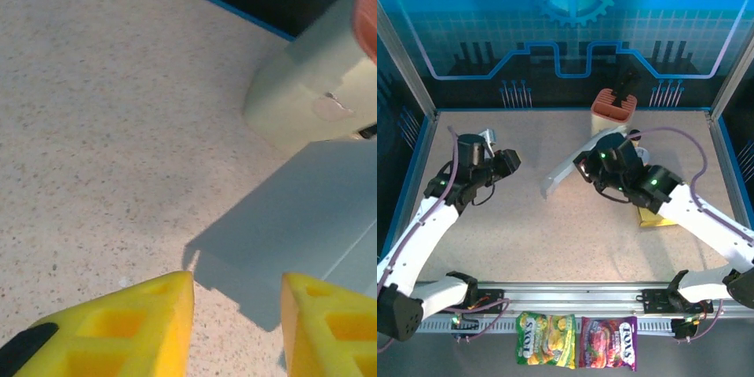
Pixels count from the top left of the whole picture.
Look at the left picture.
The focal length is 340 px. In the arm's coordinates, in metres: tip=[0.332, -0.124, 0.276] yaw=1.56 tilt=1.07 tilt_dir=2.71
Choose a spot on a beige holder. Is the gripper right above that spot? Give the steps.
Beige holder: pixel (321, 86)
Where the gripper would land: (49, 315)
Error right in the image: about 0.210 m
Error up in the image: about 0.250 m
Image right, in the arm's axes = (cos(yaw), sin(yaw)) = (cos(1.56), sin(1.56)) = (0.011, 1.000)
Image up, in the arm's axes = (-sin(yaw), cos(yaw)) = (-1.000, 0.011)
Move = error right * image right + error up * image up = 0.210 * (0.011, 1.000) + 0.250 * (-1.000, 0.011) = (-0.248, 0.213) m
Target = tip + move = (0.332, -0.124) + (-0.248, 0.213) = (0.084, 0.089) m
Distance to move = sqrt((-0.248)^2 + 0.213^2) = 0.327 m
Lined up (within 0.02 m)? 0.327 >= 0.02, so no
